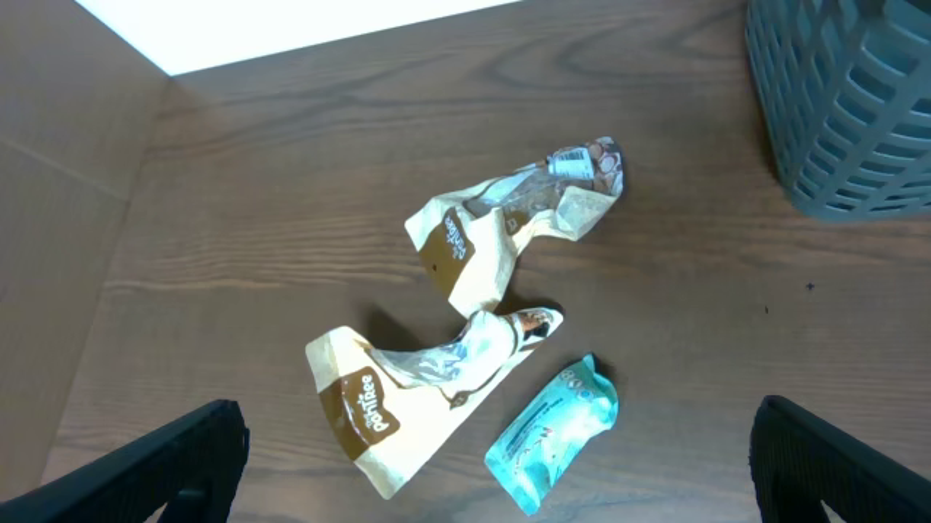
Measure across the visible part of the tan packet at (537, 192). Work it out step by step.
Physical size ~ 21.6 cm
Edge pixels: (433, 277), (605, 138)
Size in the image = sqrt((605 - 433)**2 + (277 - 138)**2) = 221 px
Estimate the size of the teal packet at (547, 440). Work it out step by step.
Physical size ~ 11.4 cm
Edge pixels: (504, 489), (603, 378)
Size in the image = sqrt((603 - 504)**2 + (489 - 378)**2) = 149 px
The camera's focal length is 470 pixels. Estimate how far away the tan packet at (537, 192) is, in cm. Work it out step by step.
Depth = focal length * physical size / size in the image = 470 * 21.6 / 221 = 45.9 cm
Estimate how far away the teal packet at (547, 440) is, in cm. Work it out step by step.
Depth = focal length * physical size / size in the image = 470 * 11.4 / 149 = 36.0 cm
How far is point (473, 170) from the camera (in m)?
0.51
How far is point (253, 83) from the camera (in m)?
0.67
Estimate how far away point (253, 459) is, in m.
0.47
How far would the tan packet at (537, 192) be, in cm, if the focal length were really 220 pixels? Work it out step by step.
Depth = focal length * physical size / size in the image = 220 * 21.6 / 221 = 21.5 cm
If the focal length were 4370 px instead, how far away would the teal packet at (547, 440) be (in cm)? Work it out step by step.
Depth = focal length * physical size / size in the image = 4370 * 11.4 / 149 = 334.3 cm
